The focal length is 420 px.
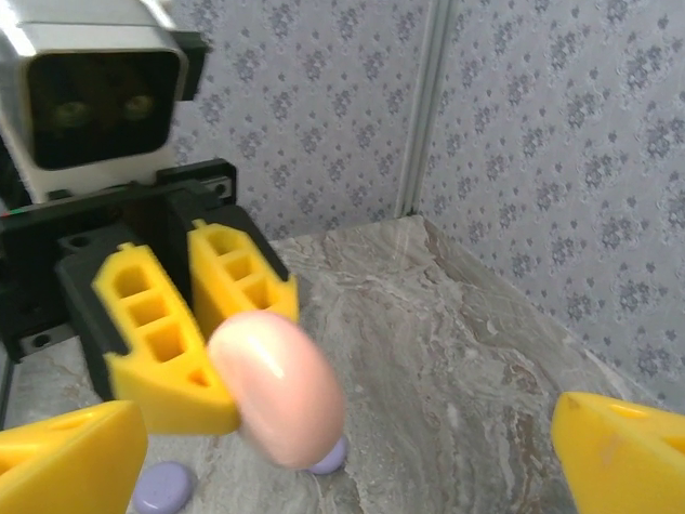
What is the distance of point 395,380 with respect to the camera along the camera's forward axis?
1.740ft

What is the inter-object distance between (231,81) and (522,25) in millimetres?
455

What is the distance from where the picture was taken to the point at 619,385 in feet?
1.803

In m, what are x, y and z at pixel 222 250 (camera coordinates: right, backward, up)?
(-0.046, -0.161, 0.002)

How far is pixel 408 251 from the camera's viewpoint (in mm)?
787

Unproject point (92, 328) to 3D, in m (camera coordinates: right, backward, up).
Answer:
(-0.071, -0.120, -0.020)

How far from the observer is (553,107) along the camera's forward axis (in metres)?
0.607

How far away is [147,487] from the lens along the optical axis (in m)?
0.383

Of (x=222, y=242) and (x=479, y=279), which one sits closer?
(x=222, y=242)

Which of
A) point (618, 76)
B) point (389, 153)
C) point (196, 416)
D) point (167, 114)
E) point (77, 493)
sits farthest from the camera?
point (389, 153)

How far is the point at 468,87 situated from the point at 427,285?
0.363 metres

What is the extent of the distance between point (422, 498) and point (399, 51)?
0.708 metres

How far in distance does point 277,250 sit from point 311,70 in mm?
313

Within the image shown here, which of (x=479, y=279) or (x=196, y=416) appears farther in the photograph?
(x=479, y=279)

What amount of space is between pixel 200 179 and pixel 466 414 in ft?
1.419

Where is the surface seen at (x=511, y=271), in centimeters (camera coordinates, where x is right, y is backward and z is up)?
(29.6, -73.6, -2.5)

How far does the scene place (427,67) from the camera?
2.611 feet

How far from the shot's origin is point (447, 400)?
1.675 feet

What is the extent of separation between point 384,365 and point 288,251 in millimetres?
295

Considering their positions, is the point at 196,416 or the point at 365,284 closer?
the point at 196,416

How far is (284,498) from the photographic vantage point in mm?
402

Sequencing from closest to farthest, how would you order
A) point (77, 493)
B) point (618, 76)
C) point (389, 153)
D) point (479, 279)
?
1. point (77, 493)
2. point (618, 76)
3. point (479, 279)
4. point (389, 153)

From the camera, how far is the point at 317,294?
0.661 m
